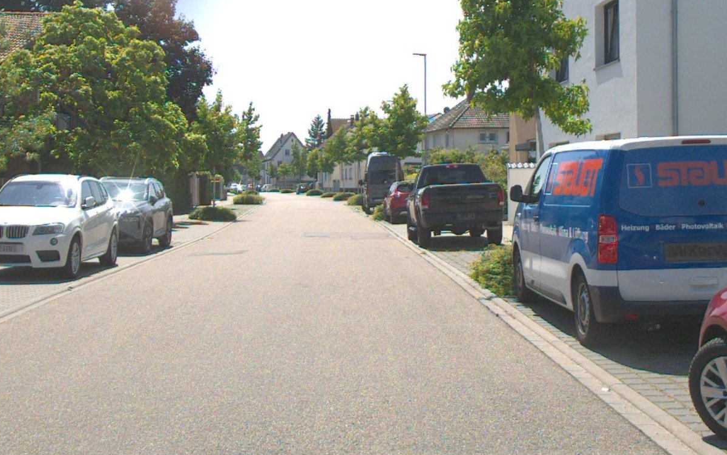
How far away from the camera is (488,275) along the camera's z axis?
14348mm

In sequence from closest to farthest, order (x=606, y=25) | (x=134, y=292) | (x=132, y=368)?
(x=132, y=368), (x=134, y=292), (x=606, y=25)

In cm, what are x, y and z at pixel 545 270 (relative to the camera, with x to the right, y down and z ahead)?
(203, 46, 1097)

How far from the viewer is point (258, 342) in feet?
30.8

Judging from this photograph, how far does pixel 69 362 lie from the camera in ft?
28.6

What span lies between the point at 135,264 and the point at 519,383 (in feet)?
44.4

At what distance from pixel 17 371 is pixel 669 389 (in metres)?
5.26

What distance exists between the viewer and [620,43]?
68.0 feet

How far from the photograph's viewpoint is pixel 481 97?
15.1 metres

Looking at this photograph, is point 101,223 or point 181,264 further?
point 181,264

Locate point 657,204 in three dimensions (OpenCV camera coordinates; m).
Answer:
(2.58, -0.20, 8.61)

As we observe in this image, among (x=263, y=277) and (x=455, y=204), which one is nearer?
(x=263, y=277)

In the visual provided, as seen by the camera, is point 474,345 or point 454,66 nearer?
point 474,345

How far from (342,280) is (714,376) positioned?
9.62m

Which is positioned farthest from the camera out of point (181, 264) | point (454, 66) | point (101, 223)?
point (181, 264)

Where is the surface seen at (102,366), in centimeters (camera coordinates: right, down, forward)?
(-221, 112, 831)

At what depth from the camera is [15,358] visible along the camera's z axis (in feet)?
29.0

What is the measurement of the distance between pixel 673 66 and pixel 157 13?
37.3 metres

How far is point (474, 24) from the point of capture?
1468 cm

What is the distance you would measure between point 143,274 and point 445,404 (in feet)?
36.7

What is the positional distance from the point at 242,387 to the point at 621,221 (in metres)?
3.66

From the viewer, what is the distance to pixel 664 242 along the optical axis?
28.3 ft

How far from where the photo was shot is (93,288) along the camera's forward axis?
1515 centimetres
